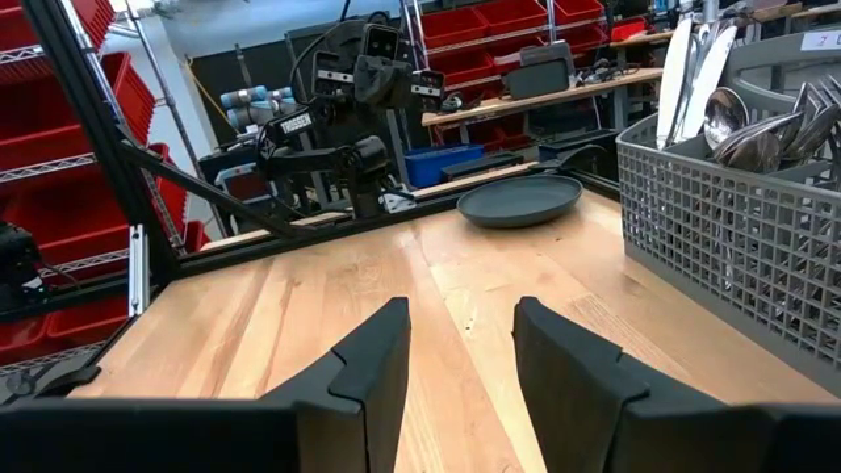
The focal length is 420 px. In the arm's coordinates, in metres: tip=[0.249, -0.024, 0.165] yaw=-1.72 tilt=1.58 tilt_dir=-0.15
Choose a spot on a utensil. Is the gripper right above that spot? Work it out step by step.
Utensil: pixel (726, 112)
Where the gripper would land: below the image
Gap right in the image: about 0.258 m
Gap up in the image: about 0.290 m
Image right, in the arm's axes = (cos(yaw), sin(yaw)) = (cos(-1.72), sin(-1.72)) = (-0.149, -0.989)
Image up, in the arm's axes = (-sin(yaw), cos(yaw)) = (0.989, -0.149)
Move = gap right * image right + gap up * image up = 0.258 * (-0.149, -0.989) + 0.290 * (0.989, -0.149) = (0.248, -0.298) m
Target = tip + move = (0.249, -0.024) + (0.248, -0.298) = (0.497, -0.322) m
Distance to move = sqrt(0.248^2 + (-0.298)^2) = 0.388 m
Lined up (within 0.02 m)? 0.388 >= 0.02, so no
